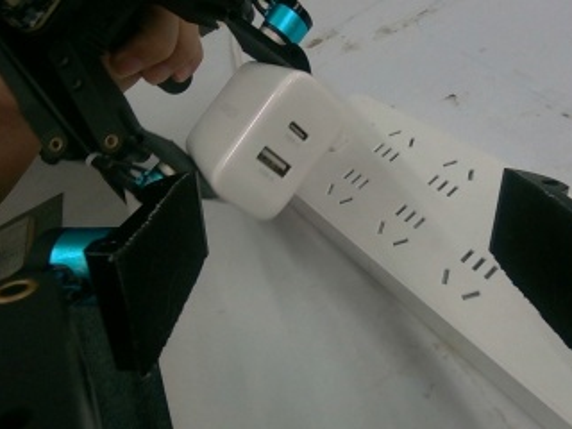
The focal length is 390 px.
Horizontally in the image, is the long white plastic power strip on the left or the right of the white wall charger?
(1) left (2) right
2

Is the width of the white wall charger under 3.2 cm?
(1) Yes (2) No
2

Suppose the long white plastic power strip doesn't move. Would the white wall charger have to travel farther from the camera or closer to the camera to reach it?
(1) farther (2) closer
1

